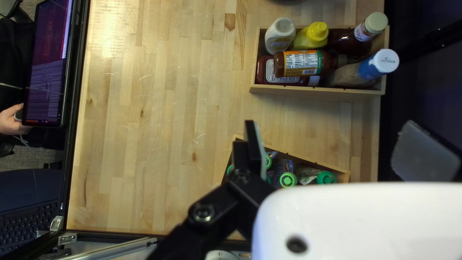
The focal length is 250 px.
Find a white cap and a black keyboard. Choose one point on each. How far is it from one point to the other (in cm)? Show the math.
White cap: pixel (385, 60), depth ≈ 42.7 cm
Black keyboard: pixel (23, 220), depth ≈ 80.2 cm
Difference across the image ≈ 100.4 cm
Depth difference = 80.2 − 42.7 = 37.5 cm
Distance = √(difference across the image² + depth difference²) = √(100.4² + 37.5²) = 107.2 cm
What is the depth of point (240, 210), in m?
0.113
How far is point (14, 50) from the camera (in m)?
0.871
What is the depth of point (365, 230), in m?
0.071
